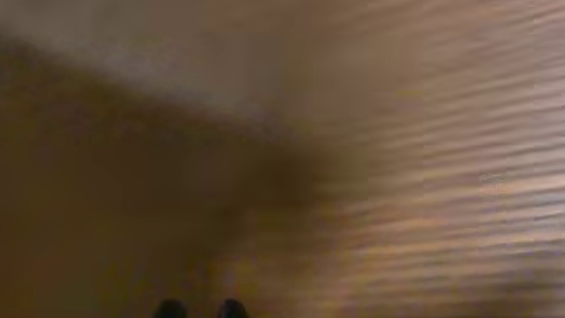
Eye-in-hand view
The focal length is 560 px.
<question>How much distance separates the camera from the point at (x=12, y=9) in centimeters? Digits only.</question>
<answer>10.3</answer>
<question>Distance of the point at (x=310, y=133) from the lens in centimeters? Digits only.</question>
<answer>9.6</answer>
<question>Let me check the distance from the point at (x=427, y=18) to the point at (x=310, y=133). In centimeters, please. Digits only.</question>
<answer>2.6</answer>
